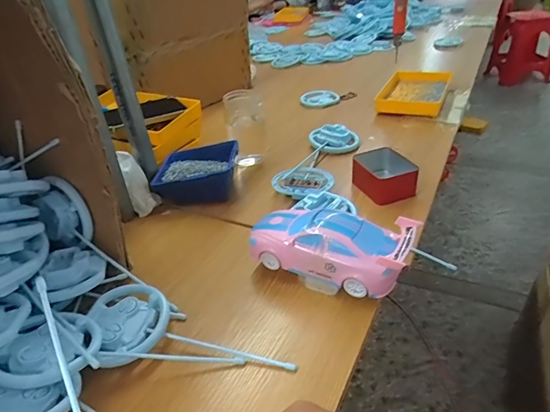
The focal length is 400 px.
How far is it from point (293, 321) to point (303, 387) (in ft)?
0.274

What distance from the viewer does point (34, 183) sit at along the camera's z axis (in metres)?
0.482

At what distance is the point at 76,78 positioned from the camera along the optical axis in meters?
0.420

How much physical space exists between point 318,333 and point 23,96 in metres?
0.439

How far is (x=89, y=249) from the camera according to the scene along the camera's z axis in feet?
1.703

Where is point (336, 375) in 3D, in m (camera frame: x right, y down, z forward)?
(0.063, 0.175, 0.410)

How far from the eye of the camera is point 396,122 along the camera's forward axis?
897 mm

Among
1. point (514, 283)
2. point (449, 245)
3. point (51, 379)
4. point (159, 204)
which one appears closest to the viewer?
point (51, 379)

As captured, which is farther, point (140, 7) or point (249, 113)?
point (140, 7)

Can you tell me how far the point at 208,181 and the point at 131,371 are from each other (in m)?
0.315

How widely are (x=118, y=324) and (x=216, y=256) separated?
17.3 centimetres

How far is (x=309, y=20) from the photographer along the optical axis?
1.992 m

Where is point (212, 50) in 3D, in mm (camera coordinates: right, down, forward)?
(-165, -409, 1041)

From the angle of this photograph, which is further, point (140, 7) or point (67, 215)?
point (140, 7)

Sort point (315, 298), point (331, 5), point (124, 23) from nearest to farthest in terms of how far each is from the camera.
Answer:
point (315, 298) → point (124, 23) → point (331, 5)

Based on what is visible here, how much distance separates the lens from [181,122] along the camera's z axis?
2.563ft

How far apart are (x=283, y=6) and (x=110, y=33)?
165.6 cm

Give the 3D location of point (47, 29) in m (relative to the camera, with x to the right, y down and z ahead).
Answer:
(-0.220, -0.171, 0.384)

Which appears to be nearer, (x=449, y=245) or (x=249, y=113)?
(x=249, y=113)

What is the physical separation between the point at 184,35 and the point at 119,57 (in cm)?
44.2

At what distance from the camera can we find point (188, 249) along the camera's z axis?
61.2 cm

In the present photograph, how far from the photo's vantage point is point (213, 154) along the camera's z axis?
74.7 cm

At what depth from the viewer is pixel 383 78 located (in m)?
1.026
